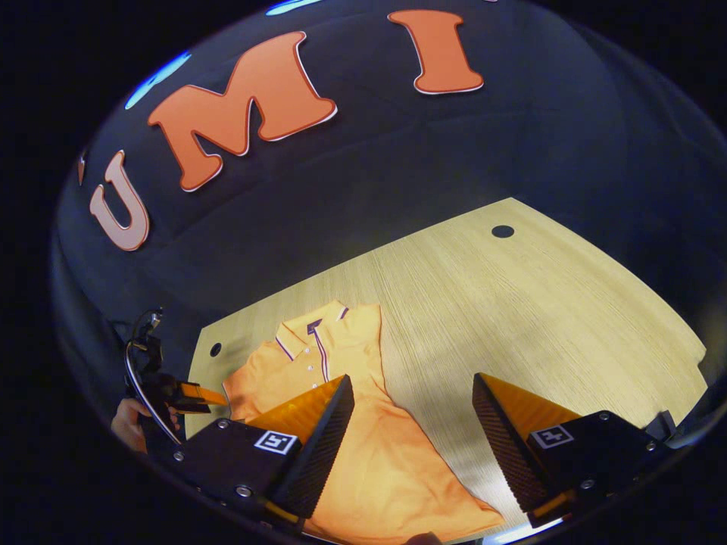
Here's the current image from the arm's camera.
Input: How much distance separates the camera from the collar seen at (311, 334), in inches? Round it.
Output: 18 in
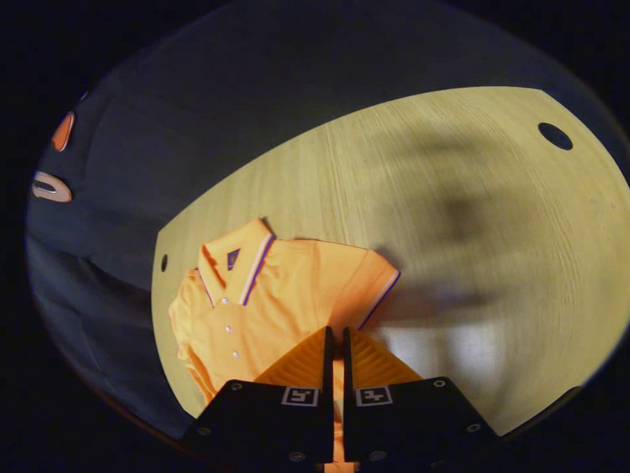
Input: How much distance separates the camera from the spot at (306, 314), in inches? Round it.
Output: 8 in
